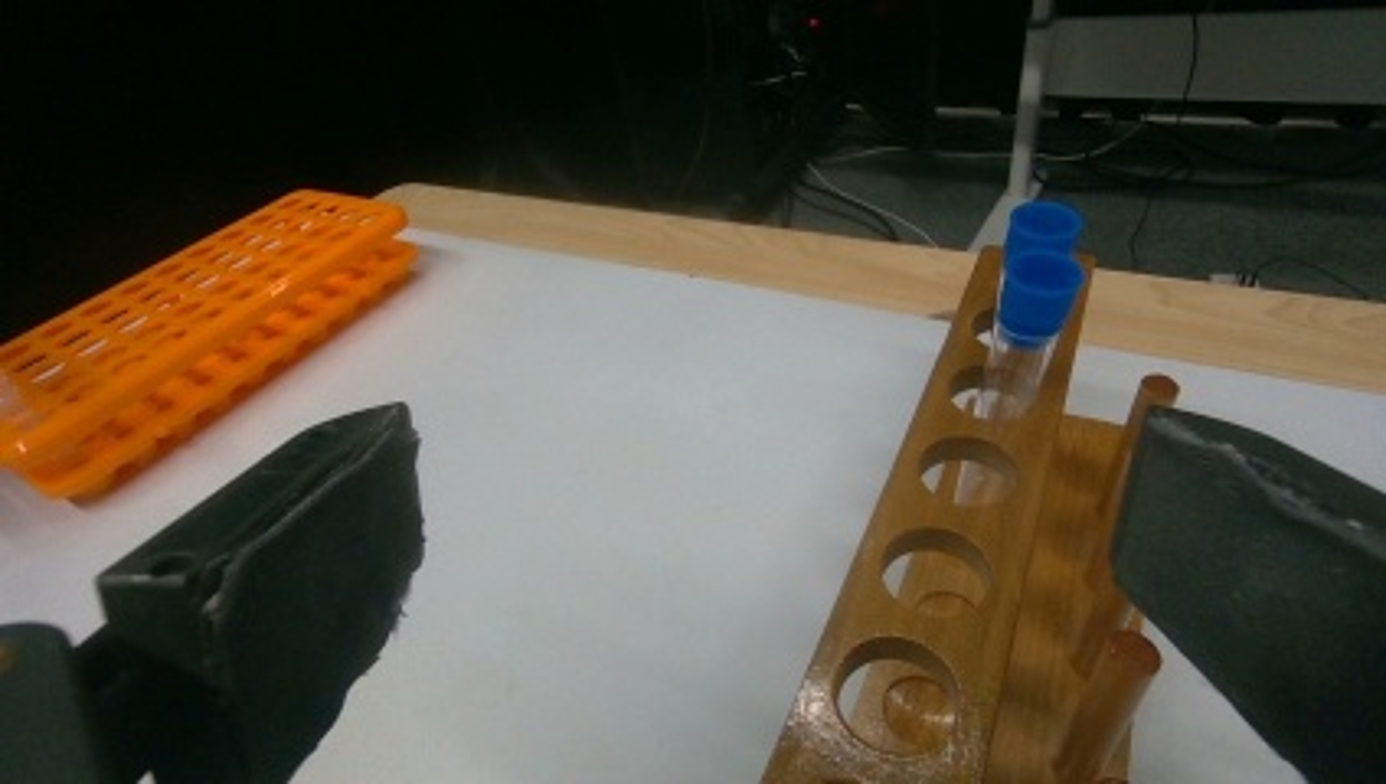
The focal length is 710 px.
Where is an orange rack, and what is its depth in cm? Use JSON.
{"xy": [145, 360], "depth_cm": 36.4}
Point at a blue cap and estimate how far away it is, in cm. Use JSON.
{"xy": [1041, 282], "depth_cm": 16.2}
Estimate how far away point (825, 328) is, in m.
0.36
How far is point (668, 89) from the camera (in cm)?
151.8
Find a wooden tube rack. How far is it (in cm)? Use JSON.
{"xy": [969, 615], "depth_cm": 14.3}
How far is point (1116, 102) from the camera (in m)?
1.77
